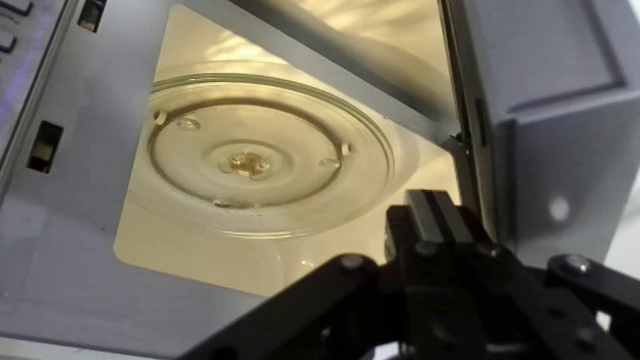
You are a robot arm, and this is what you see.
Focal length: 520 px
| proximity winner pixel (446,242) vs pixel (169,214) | pixel (446,242) |
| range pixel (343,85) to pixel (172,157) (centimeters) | 17.5 |
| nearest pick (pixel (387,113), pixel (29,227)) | pixel (29,227) |
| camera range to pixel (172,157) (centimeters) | 47.3 |
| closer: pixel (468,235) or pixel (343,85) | pixel (468,235) |
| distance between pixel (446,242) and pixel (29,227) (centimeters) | 17.4 |
